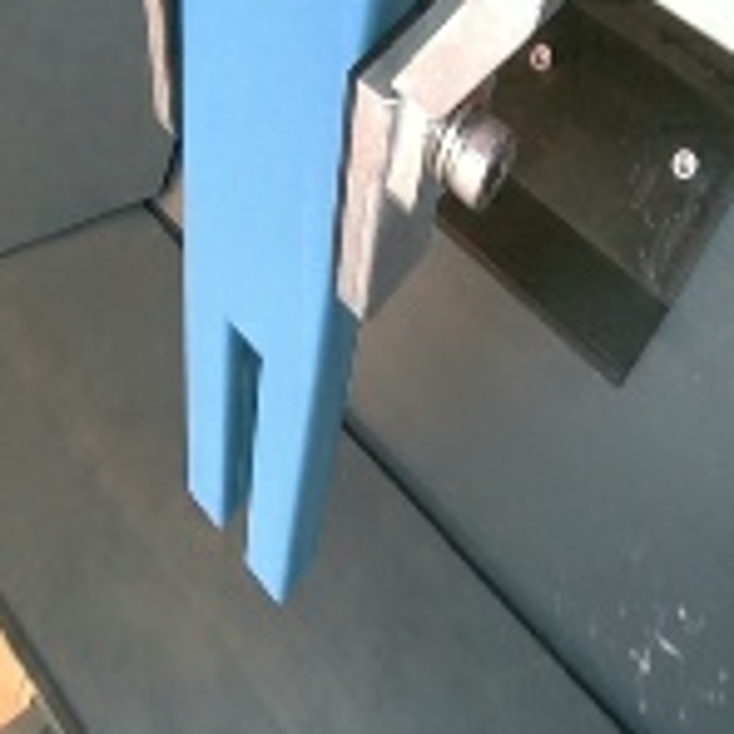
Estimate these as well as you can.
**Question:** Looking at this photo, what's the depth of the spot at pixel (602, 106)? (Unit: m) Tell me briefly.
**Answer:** Roughly 0.384 meters from the viewpoint.

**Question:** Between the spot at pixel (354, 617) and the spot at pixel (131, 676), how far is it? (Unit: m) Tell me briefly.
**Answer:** Somewhere around 0.129 meters.

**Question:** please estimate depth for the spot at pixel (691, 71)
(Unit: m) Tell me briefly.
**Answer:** Around 0.354 meters.

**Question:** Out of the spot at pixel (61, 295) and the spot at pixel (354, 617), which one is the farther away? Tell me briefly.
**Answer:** The spot at pixel (61, 295).

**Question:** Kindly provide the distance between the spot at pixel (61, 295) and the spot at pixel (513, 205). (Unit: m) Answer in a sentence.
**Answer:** My estimate is 0.303 meters.

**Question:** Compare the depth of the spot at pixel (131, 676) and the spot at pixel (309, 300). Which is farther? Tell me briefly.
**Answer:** The spot at pixel (131, 676), by depth.

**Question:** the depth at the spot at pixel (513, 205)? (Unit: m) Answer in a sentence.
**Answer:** It's about 0.402 meters away.

